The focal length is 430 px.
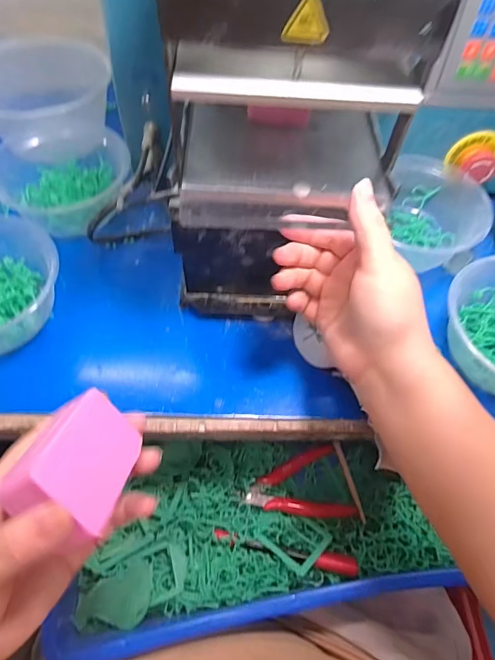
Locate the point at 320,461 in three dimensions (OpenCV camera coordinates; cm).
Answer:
(7.9, 14.4, 47.3)

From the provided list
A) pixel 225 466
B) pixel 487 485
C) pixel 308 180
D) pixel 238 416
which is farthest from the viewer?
pixel 225 466

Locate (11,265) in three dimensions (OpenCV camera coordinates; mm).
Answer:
(-215, -59, 395)

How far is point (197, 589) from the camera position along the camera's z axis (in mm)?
393

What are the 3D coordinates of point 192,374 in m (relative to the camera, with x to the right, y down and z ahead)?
(-0.048, 0.039, 0.379)

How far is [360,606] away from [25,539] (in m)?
0.365

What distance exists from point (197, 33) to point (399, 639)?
0.524 m

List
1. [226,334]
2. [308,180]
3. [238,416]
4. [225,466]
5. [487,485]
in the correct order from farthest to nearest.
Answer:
[225,466] → [226,334] → [238,416] → [308,180] → [487,485]

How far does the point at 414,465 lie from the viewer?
27.0 cm

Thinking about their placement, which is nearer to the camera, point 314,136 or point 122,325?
point 314,136

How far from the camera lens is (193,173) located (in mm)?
287

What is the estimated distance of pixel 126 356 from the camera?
38.6 centimetres

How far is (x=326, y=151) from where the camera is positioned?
307mm

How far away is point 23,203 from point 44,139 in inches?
2.96

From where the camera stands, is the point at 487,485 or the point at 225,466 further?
the point at 225,466

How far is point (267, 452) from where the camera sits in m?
0.478

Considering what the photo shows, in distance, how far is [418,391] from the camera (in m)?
0.246

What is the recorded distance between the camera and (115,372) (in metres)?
0.378

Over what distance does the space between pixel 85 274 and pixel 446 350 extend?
0.353m

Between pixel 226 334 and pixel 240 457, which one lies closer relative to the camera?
pixel 226 334

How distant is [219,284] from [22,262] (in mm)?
186

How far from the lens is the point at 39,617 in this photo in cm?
22.6

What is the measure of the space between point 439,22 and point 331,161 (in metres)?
0.104
